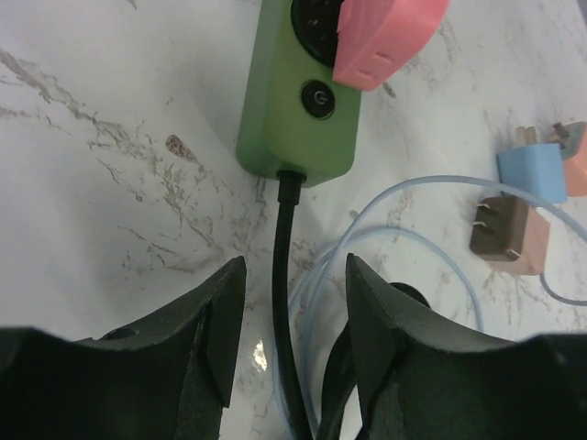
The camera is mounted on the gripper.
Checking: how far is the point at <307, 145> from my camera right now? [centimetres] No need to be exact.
I'd estimate 15 centimetres.
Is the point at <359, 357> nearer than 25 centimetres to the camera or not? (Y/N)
Y
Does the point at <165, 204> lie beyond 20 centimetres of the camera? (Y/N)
N
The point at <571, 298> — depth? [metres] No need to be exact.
0.30 metres, roughly.
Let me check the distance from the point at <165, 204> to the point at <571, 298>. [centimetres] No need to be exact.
Around 33 centimetres.
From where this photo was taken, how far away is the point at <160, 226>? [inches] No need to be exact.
I'd say 6 inches.
